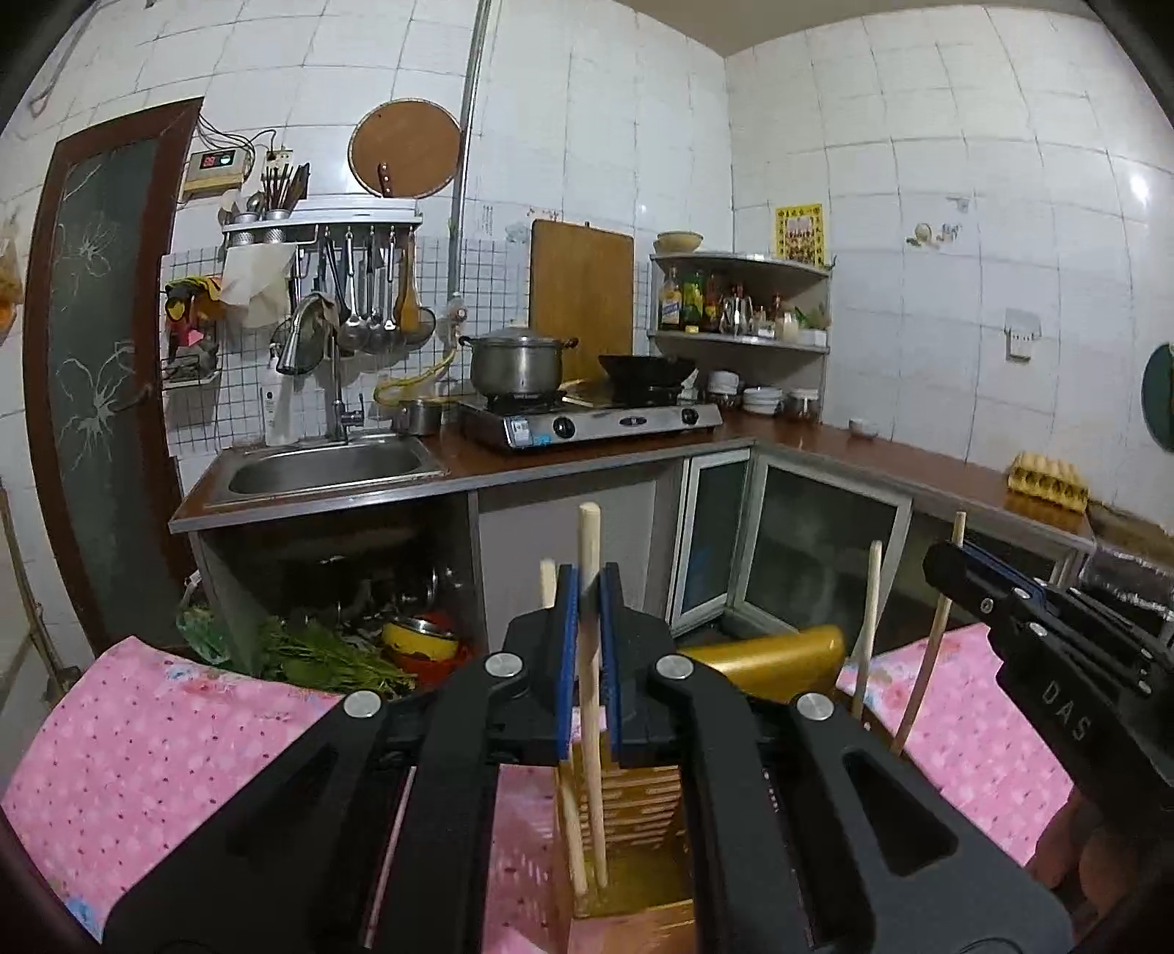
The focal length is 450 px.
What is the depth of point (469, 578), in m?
0.986
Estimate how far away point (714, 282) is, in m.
1.642
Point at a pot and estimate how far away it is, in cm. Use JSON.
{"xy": [518, 364], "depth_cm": 110.1}
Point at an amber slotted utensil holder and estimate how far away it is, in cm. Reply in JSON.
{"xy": [639, 800], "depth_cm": 17.0}
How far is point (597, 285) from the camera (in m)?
1.559
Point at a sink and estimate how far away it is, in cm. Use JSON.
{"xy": [331, 467], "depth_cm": 91.4}
